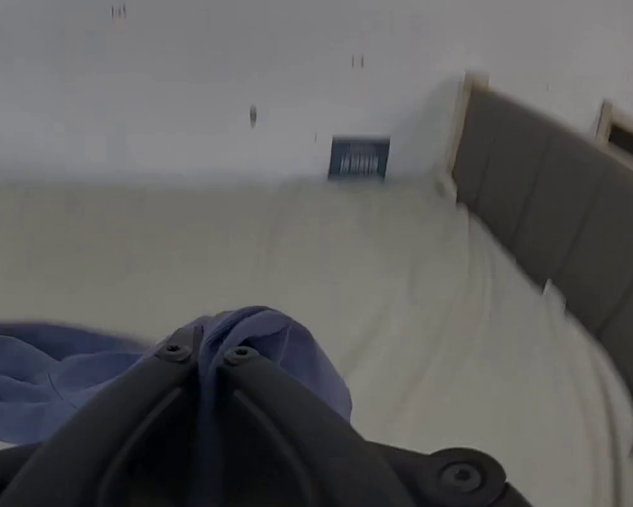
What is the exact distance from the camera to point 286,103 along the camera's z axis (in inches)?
34.50

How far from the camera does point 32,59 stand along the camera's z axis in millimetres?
619

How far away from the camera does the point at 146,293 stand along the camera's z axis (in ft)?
1.782

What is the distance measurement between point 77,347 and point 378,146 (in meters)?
0.898

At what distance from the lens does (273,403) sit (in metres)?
0.081

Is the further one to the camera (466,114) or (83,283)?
(466,114)

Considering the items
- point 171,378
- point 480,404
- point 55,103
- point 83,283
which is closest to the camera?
point 171,378

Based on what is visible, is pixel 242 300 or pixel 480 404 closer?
pixel 480 404

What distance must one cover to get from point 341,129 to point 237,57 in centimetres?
34.4

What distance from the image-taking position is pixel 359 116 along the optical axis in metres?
0.946

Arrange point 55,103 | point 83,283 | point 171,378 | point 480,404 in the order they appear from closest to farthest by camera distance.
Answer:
1. point 171,378
2. point 480,404
3. point 83,283
4. point 55,103

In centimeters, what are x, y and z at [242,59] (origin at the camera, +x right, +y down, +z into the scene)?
(-16.3, -47.1, 78.0)

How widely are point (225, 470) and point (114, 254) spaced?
0.616 metres

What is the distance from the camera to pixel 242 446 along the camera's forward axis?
8.4 centimetres

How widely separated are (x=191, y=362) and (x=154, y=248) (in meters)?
0.608

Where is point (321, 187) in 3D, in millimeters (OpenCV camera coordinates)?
(15, -168, 933)

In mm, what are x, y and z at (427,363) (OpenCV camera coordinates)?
(167, 163, 516)

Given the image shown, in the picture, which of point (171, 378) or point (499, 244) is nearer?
point (171, 378)

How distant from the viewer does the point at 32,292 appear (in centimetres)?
47.2

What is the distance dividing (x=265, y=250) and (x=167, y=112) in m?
0.464

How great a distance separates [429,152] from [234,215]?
64.3cm

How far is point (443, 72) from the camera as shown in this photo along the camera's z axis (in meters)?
0.923

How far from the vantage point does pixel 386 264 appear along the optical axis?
69.6cm
